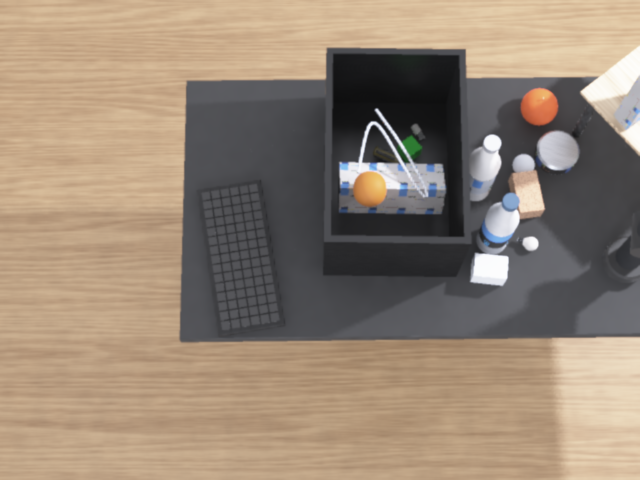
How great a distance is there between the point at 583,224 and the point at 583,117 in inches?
8.31

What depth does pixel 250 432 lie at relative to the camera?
2800mm

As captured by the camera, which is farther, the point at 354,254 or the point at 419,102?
the point at 419,102

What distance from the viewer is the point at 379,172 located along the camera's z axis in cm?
206.2

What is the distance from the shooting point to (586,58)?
3120 mm

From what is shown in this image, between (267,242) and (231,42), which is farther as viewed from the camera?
(231,42)

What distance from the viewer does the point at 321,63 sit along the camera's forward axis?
3112 mm

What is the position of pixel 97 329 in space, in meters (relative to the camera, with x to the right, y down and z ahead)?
(-0.585, 0.235, 2.879)

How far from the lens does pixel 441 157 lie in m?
2.21

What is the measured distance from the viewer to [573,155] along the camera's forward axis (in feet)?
7.14

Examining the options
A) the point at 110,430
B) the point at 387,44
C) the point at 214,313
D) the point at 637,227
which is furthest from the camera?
the point at 387,44

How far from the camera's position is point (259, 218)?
2.15 m

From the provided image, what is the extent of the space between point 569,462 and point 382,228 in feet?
3.26

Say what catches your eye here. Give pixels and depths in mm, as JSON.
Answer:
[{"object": "bottle", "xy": [499, 225], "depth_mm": 2005}, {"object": "box", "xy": [527, 193], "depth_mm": 2144}]

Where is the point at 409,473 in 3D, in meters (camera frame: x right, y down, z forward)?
(0.227, 0.591, 2.770)

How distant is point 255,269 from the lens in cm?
212.3

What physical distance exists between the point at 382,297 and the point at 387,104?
0.41 meters

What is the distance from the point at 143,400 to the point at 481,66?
132.0cm
